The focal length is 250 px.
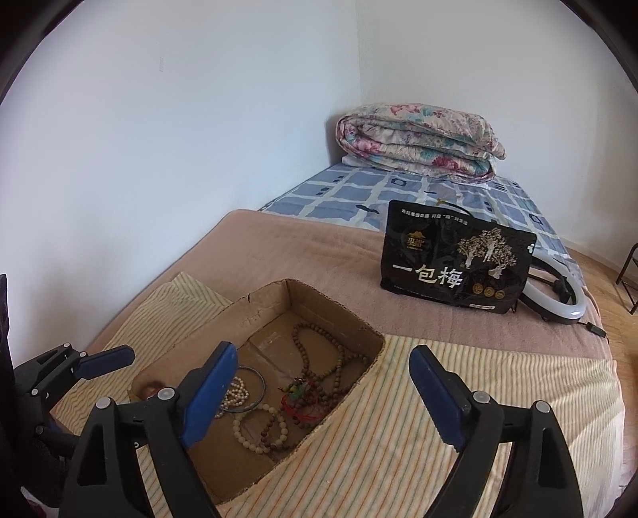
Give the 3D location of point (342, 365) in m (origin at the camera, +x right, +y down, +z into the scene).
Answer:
(0.025, 0.105, 0.278)

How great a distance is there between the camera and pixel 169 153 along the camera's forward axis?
390 mm

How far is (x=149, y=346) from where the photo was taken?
0.996 ft

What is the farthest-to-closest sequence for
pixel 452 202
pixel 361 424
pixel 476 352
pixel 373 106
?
pixel 373 106 > pixel 452 202 > pixel 476 352 > pixel 361 424

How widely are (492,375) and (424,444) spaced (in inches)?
5.28

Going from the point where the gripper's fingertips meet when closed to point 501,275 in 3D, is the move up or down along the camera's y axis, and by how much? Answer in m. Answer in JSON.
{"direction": "up", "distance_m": 0.038}

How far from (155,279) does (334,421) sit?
46.1cm

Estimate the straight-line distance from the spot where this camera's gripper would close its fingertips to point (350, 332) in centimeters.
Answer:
16.1

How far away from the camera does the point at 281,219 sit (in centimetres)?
58.6

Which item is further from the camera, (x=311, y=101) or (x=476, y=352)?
(x=311, y=101)

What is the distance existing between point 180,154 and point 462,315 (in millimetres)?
624

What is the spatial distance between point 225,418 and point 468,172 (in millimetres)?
1128

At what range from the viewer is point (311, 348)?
0.992 ft

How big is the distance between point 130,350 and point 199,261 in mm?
348

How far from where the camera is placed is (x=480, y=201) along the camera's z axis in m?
0.740

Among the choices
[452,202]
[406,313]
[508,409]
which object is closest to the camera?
[508,409]

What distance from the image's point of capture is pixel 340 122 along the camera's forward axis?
2.957 feet

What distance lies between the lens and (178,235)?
483 millimetres

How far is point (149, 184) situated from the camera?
0.375 meters

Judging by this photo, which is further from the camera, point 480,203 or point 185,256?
point 480,203

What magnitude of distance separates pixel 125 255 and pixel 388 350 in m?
0.496

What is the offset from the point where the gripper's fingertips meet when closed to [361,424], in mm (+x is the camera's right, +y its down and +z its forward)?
(42, 122, 97)

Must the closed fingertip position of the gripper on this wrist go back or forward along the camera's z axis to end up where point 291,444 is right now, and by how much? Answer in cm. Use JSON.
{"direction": "forward", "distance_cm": 7.8}

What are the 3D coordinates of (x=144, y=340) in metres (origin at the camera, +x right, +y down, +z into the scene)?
(-0.284, 0.102, 0.311)

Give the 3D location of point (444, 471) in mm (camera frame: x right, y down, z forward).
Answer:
(127, 202, 169)

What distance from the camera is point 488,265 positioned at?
0.300 m
